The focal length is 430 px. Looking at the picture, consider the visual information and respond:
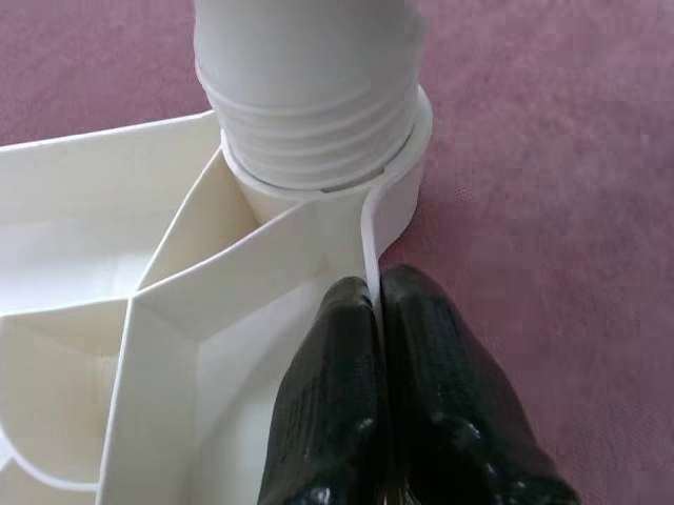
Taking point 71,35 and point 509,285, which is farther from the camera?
point 71,35

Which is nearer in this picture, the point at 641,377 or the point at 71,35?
the point at 641,377

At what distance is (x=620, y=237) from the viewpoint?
137 mm

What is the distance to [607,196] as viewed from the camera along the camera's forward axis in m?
0.145

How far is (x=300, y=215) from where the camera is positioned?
4.75 inches

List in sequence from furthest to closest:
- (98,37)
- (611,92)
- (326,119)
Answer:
1. (98,37)
2. (611,92)
3. (326,119)

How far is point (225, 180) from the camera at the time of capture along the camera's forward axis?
13.9cm

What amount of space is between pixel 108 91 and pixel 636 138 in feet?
0.798

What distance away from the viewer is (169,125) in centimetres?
14.9

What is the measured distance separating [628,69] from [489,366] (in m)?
0.171

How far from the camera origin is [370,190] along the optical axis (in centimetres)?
11.5

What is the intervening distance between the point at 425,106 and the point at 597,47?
11.4 centimetres

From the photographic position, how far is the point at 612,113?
163 millimetres

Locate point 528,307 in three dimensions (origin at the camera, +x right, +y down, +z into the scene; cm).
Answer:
(5.7, 1.7, 13.0)

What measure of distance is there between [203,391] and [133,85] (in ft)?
0.555

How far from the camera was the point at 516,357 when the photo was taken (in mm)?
123

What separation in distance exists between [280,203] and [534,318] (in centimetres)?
8.2

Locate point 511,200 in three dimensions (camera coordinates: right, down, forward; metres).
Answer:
(0.060, -0.018, 0.150)

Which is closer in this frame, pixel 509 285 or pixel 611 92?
pixel 509 285

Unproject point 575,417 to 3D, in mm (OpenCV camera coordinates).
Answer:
(62, 44, 113)

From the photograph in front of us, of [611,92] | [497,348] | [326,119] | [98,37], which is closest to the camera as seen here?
[326,119]

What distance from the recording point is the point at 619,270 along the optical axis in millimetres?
132

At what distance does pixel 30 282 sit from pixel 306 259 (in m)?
0.129
